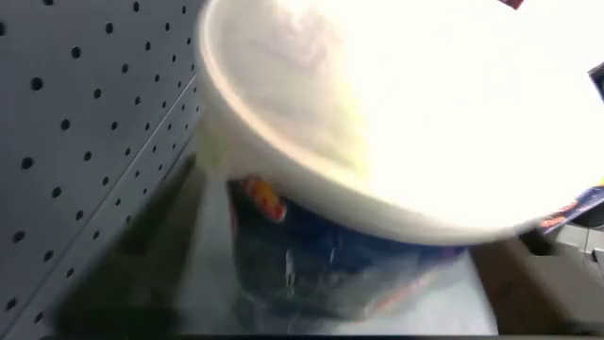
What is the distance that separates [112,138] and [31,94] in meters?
0.057

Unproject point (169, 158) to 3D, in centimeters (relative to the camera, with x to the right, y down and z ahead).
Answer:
(-11.4, -1.6, 26.7)

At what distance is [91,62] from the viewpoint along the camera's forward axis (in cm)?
16.1

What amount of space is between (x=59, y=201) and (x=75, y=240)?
0.031 meters

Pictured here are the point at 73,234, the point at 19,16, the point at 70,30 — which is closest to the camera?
the point at 19,16

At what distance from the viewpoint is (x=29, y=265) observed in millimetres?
156

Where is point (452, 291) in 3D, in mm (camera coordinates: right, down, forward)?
(116, 88, 238)

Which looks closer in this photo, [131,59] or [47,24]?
[47,24]

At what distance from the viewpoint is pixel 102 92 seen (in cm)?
17.3

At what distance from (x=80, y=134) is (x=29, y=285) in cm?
8.1

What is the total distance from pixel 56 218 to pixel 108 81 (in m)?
0.080

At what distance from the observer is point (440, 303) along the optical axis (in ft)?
0.758

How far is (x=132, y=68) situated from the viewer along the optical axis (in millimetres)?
193

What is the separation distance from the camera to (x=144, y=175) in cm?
23.4

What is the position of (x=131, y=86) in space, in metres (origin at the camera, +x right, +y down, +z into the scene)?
(-0.108, -0.058, 0.196)

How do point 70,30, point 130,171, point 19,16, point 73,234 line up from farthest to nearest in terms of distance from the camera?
1. point 130,171
2. point 73,234
3. point 70,30
4. point 19,16

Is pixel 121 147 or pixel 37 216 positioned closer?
pixel 37 216

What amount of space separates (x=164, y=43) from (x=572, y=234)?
0.571 m

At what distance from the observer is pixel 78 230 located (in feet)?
0.593

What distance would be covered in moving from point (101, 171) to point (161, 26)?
108 millimetres

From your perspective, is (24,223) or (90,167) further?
(90,167)

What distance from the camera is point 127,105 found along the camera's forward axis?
0.197 metres

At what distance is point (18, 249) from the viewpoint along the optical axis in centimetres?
14.8
